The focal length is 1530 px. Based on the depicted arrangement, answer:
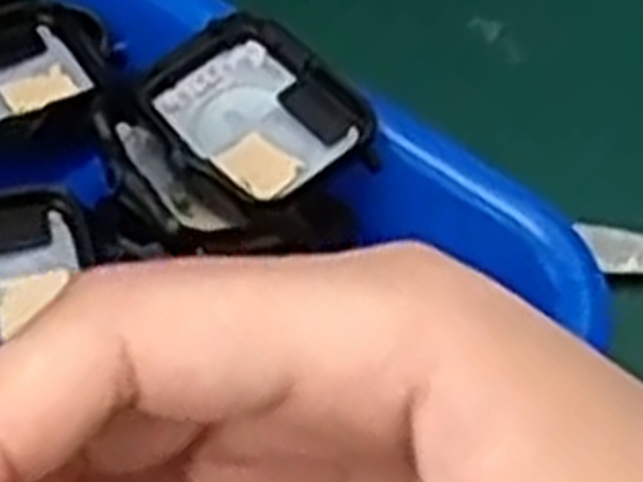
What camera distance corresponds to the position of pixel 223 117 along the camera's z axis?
0.316m

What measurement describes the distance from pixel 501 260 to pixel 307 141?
4.6 cm

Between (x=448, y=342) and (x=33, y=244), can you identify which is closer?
(x=448, y=342)

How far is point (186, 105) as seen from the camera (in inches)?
12.29

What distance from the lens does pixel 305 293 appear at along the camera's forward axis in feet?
0.621

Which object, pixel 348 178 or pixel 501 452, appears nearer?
pixel 501 452

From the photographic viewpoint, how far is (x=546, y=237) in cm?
30.5

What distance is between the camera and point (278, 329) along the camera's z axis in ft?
0.613

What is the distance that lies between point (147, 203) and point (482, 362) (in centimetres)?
11.4

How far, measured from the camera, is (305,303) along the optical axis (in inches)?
7.44

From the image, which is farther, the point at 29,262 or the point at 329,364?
the point at 29,262

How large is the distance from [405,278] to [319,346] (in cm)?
1.5

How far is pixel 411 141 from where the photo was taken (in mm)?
315

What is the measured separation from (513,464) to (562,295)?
11.1 cm

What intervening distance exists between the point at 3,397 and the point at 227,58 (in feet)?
0.505

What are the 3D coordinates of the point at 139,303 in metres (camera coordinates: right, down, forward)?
(-0.022, 0.007, 0.183)

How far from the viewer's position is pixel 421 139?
12.39 inches

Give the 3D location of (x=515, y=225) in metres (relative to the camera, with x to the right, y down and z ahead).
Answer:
(0.038, -0.003, 0.307)

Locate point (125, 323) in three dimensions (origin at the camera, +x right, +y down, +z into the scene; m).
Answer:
(-0.023, 0.010, 0.182)

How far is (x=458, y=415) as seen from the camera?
0.627 ft
